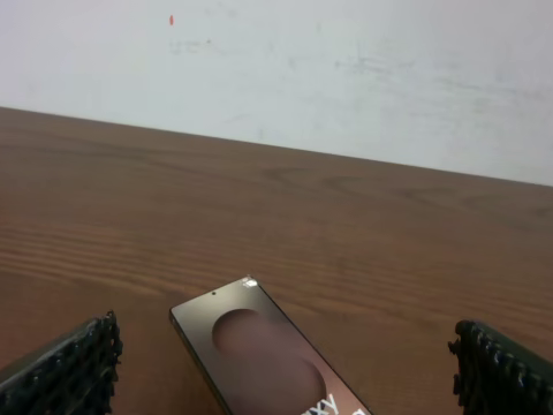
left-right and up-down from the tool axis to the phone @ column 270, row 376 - left: 1.9 cm, then down: 14.5 cm
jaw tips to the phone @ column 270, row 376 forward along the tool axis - 10.9 cm
